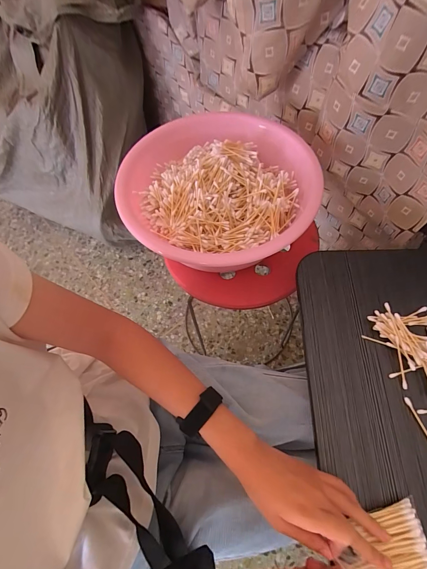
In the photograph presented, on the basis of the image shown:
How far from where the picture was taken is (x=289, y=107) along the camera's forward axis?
644 millimetres

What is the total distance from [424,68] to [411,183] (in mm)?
172

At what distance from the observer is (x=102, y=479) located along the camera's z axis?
31.0cm

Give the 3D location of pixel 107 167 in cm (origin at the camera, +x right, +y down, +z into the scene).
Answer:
(-31.1, -33.8, 89.2)

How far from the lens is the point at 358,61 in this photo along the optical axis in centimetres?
45.3

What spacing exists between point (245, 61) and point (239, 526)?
0.728m

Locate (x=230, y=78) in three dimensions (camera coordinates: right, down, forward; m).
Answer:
(0.046, -0.487, 0.730)

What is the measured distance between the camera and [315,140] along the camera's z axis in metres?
0.602

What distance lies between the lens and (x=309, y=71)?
0.581 meters

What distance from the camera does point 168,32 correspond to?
0.782m

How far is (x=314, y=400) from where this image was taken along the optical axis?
1.166 ft

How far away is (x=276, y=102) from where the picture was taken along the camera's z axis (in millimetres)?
674

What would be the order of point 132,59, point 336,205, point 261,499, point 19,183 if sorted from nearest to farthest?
point 261,499, point 336,205, point 132,59, point 19,183

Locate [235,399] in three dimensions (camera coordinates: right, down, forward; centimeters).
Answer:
(3.5, 17.6, 40.5)

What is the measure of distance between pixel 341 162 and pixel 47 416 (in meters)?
0.649

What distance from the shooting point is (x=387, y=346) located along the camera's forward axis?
0.375 metres

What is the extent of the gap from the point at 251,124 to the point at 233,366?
46.4 centimetres

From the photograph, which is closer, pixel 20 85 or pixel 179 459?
pixel 179 459

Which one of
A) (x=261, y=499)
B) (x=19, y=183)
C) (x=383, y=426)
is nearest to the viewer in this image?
(x=261, y=499)

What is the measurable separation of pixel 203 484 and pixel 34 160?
0.987 m

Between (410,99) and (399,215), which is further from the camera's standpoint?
(399,215)

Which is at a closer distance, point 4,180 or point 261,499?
point 261,499
